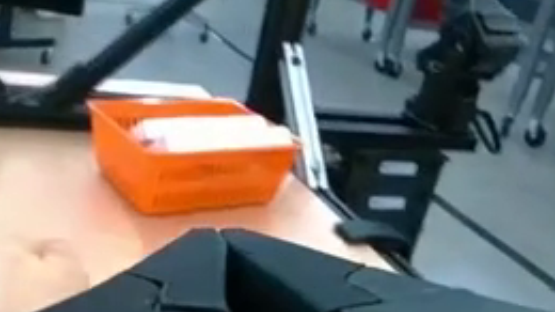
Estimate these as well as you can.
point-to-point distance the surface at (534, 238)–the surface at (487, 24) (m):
2.34
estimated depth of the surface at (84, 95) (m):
0.64
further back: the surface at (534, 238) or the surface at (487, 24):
surface at (534, 238)
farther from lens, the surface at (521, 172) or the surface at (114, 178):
surface at (521, 172)
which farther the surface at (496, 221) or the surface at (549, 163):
surface at (549, 163)
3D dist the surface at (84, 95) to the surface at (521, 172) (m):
3.41
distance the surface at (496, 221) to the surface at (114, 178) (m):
2.69
